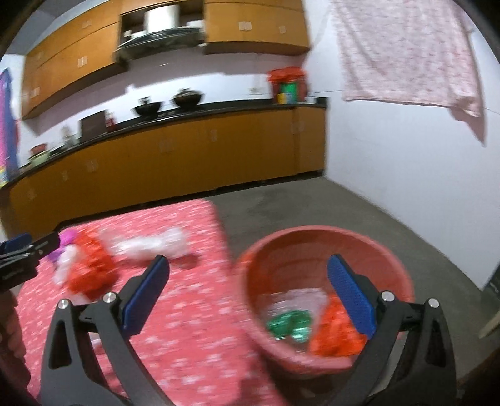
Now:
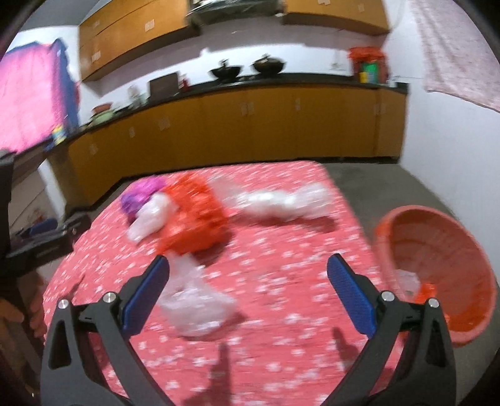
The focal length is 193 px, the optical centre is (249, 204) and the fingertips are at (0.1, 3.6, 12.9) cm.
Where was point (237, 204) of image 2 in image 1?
[119, 251]
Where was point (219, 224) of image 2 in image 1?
[106, 268]
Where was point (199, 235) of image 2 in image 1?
[89, 278]
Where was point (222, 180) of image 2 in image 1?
[107, 232]
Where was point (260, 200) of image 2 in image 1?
[133, 246]
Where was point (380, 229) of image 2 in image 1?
[242, 260]
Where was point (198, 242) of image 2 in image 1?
[89, 284]
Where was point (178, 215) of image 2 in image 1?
[77, 263]
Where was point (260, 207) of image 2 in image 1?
[134, 252]
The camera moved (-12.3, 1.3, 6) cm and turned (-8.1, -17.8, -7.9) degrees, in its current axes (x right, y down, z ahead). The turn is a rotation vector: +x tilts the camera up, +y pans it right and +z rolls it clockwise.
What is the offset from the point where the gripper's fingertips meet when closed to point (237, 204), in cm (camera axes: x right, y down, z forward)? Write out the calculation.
Same point in image 1: (119, 251)
Lens distortion: too large to triangulate
Depth by eye ≈ 28.3 cm
Right of the camera = (x − centre x) × depth / focal length = (237 − 249) × 28.3 / 193 = -1.8 cm
Down from the camera = (y − centre y) × depth / focal length = (204 − 204) × 28.3 / 193 = 0.0 cm
From the fingertips = (right, down, depth) − fingertips = (-1.8, 0.0, 28.3) − (0.1, 3.6, 12.9) = (-1.9, -3.6, 15.4) cm
Between the fingers? no
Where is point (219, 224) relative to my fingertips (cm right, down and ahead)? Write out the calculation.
Same point in image 1: (106, 268)
Lens distortion: too large to triangulate
Depth by eye ≈ 25.5 cm
Right of the camera = (x − centre x) × depth / focal length = (219 − 249) × 25.5 / 193 = -4.0 cm
Down from the camera = (y − centre y) × depth / focal length = (224 − 204) × 25.5 / 193 = 2.6 cm
From the fingertips = (right, down, depth) − fingertips = (-4.0, 2.6, 25.5) − (0.1, 3.6, 12.9) = (-4.1, -1.0, 12.6) cm
Between the fingers? no
